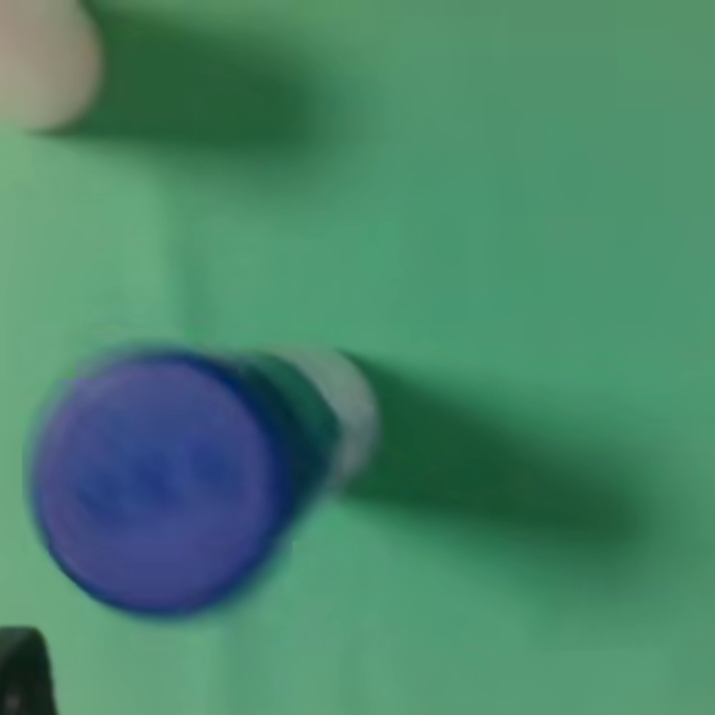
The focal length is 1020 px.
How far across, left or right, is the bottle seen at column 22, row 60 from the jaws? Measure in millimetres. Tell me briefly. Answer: 113 mm left or so.
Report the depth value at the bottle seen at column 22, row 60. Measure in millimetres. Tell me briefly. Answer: I'd say 301 mm.
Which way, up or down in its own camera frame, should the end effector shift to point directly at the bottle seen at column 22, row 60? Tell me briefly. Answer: Up, in its own frame.
